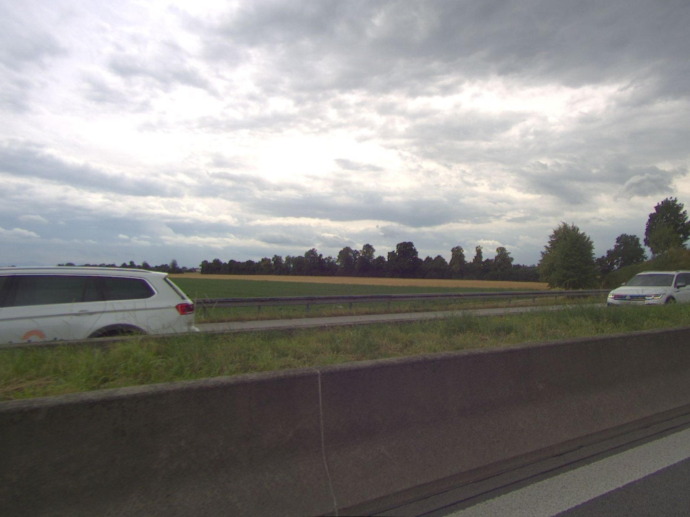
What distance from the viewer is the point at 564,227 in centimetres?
5245

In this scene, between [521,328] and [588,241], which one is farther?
[588,241]

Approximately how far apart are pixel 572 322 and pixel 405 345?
2719 millimetres

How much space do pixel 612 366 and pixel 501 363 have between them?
1.55 m

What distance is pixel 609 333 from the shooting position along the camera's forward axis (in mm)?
4264

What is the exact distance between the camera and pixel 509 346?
357 cm

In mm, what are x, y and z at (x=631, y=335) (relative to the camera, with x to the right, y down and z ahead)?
(3043, 791, 4422)

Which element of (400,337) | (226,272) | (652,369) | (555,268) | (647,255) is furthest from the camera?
(647,255)

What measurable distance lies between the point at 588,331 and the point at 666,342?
99 centimetres

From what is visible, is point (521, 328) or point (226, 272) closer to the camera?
point (521, 328)

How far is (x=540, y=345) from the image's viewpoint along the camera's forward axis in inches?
147

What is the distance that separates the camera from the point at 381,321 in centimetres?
516

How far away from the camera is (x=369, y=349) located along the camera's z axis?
12.3 ft

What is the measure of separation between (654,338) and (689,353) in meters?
0.75

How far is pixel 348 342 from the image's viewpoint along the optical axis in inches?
146

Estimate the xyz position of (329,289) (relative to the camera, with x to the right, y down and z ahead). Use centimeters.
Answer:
(-26, 50, 710)

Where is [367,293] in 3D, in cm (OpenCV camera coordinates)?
(40, 58, 742)

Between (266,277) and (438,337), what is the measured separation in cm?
325

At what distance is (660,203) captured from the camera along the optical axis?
57.9m

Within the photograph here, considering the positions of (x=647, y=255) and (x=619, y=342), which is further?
(x=647, y=255)

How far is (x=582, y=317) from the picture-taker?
5216 mm

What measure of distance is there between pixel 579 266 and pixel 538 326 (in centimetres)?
4313

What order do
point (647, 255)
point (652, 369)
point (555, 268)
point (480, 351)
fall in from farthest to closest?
1. point (647, 255)
2. point (555, 268)
3. point (652, 369)
4. point (480, 351)
